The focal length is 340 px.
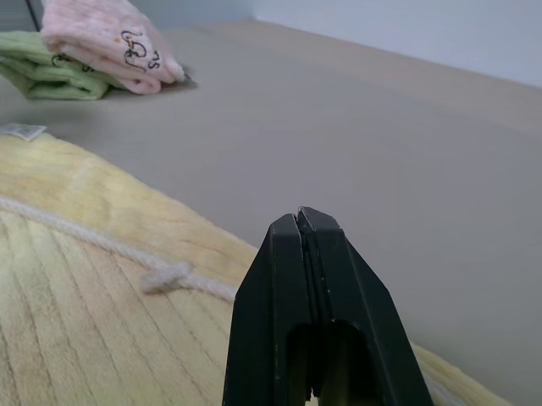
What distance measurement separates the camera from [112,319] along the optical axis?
174 mm

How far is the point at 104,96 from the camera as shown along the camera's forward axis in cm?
43.3

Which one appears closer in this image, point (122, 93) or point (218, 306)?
point (218, 306)

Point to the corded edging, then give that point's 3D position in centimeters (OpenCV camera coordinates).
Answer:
[104, 241], at (-10.6, 2.6, 21.5)

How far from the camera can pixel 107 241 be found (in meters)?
0.215

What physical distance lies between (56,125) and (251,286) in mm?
388

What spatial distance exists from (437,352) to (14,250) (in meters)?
0.255

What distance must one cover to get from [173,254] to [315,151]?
17.4 centimetres

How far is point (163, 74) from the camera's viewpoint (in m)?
0.434

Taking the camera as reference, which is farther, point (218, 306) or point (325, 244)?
point (218, 306)

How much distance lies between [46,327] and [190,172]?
0.516ft

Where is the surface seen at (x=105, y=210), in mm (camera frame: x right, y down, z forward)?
(-116, 6, 236)

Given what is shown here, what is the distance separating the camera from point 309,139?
34.2 cm

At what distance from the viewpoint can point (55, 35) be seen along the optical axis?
358 mm

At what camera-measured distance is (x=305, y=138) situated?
34.4 centimetres

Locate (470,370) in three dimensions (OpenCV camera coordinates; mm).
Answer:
(94, 79, 155)

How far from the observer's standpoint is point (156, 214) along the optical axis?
0.234 meters

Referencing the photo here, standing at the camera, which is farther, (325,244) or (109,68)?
(109,68)
